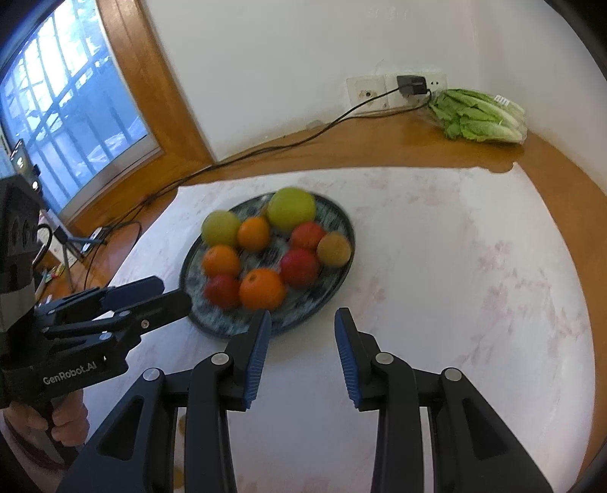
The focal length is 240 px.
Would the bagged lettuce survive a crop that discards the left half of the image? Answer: yes
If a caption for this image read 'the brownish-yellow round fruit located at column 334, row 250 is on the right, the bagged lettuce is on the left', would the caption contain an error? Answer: yes
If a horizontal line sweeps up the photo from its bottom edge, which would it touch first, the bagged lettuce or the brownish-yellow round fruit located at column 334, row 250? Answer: the brownish-yellow round fruit
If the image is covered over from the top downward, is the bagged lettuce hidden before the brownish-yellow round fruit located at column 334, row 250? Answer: yes
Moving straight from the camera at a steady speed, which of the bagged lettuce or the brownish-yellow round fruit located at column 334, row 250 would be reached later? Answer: the bagged lettuce
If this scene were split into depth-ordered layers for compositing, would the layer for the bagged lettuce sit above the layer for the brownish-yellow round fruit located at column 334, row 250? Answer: no
